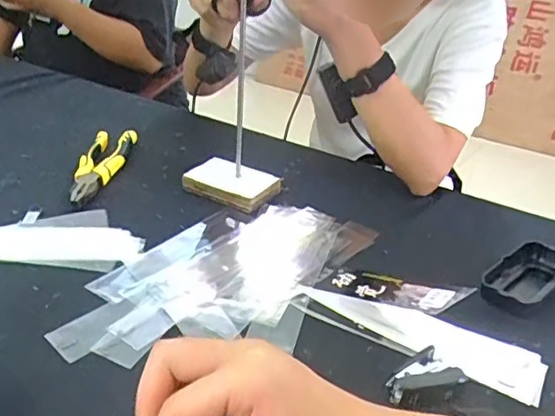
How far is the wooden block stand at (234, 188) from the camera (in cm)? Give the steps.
Opposite edges: (192, 168), (272, 197)
True size across the line of sight ≈ 10.2 cm
Size in the image = √((272 - 192)² + (197 - 168)²) = 85 px
Focal length ≈ 570 px
Depth = focal length · true size / size in the image = 570 · 10.2 / 85 = 68.4 cm
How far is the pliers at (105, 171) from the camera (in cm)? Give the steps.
Opposite edges: (129, 128), (75, 205)
True size across the line of sight ≈ 11.5 cm
Size in the image = √((129 - 75)² + (205 - 128)²) = 94 px
Depth = focal length · true size / size in the image = 570 · 11.5 / 94 = 69.7 cm
